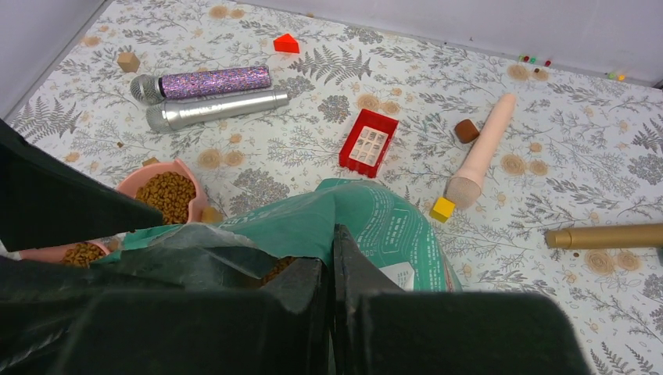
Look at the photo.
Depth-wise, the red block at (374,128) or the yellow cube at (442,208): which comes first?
The yellow cube is nearer the lens.

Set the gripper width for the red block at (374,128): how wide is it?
6.4 centimetres wide.

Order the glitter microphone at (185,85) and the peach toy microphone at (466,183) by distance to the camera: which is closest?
The peach toy microphone, by the look of it.

